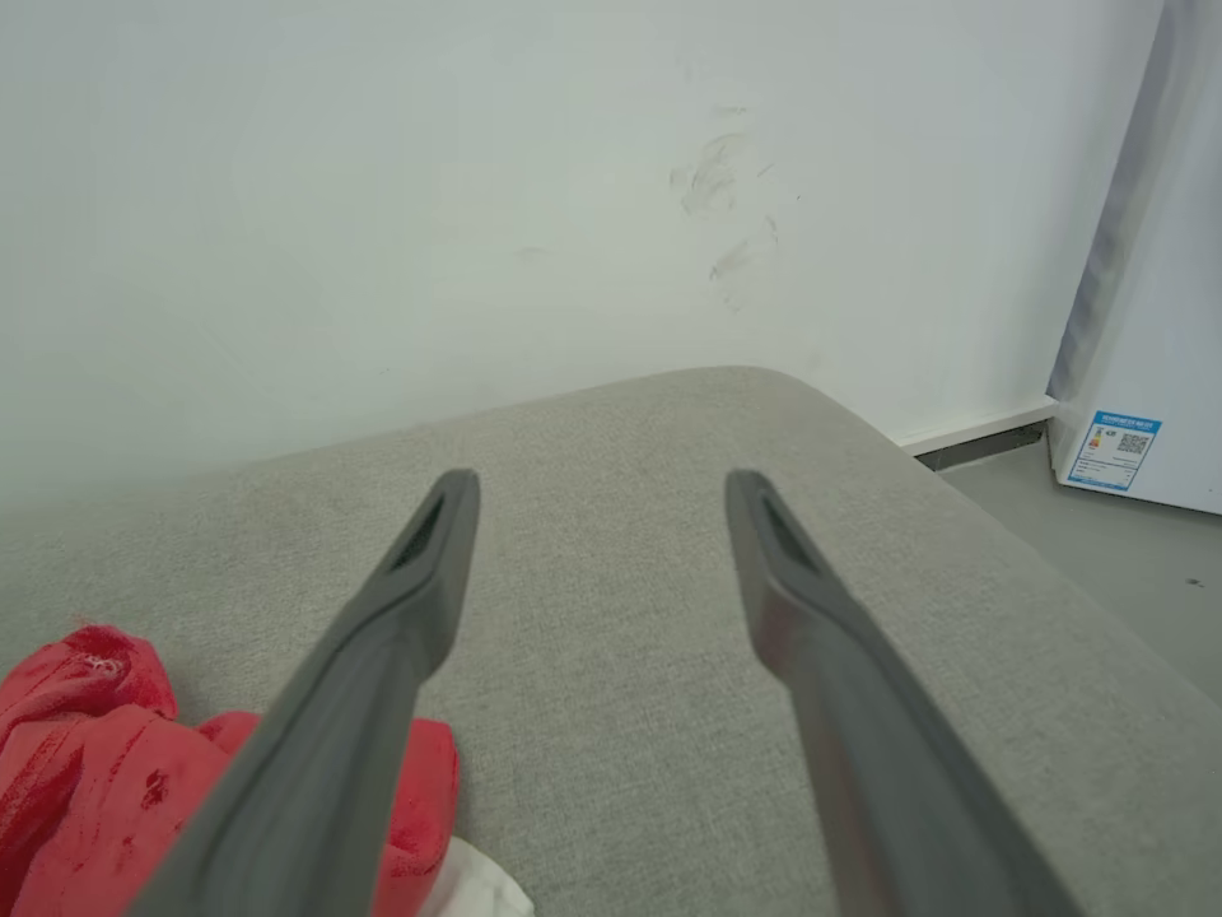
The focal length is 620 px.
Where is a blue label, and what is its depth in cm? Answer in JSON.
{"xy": [1123, 434], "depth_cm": 73.2}
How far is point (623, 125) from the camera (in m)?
0.552
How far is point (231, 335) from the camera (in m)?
0.551
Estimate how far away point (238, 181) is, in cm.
49.6
